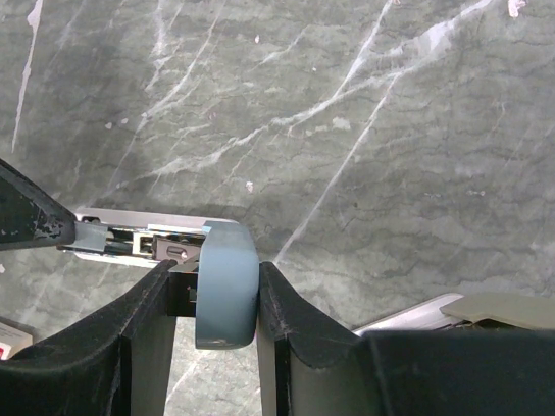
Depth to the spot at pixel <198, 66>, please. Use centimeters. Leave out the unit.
23.6
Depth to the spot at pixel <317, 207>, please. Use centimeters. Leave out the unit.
22.0
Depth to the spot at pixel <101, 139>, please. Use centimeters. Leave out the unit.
25.1
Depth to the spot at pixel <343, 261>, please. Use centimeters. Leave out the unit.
21.7
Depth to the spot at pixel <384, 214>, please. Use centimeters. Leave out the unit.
21.2
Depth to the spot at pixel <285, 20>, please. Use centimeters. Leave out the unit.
22.5
